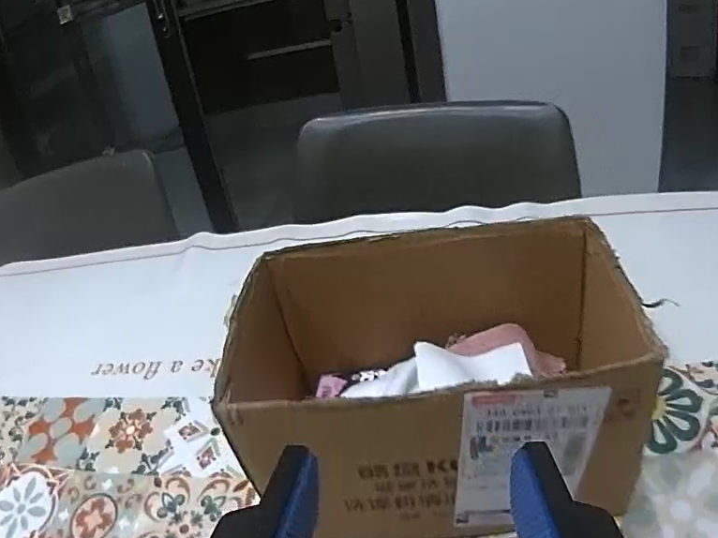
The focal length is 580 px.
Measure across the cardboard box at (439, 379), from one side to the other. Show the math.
Actual span ≈ 20.1 cm
Edge pixels: (424, 230), (456, 535)
Apparent span = √((456 − 424)² + (535 − 230)²) = 307 px
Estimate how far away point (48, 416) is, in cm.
50.0
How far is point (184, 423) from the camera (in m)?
0.477
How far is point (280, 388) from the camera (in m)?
0.394
